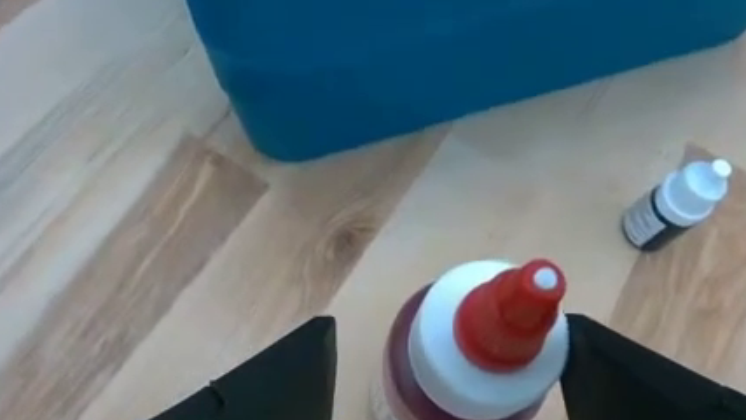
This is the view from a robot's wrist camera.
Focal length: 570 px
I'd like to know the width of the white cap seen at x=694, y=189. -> about 0.016 m
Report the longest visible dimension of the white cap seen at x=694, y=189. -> about 0.026 m
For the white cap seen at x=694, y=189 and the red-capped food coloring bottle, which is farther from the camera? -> the white cap
